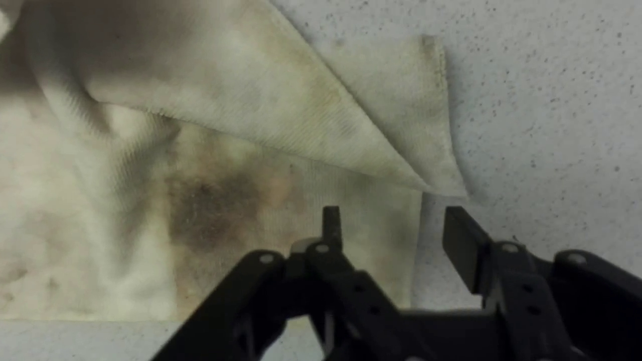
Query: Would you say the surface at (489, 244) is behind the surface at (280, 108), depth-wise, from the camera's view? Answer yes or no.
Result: no
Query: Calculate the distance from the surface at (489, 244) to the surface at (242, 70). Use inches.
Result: 5.9 inches
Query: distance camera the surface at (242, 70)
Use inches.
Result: 7.9 inches
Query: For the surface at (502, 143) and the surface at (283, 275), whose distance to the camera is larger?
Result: the surface at (502, 143)
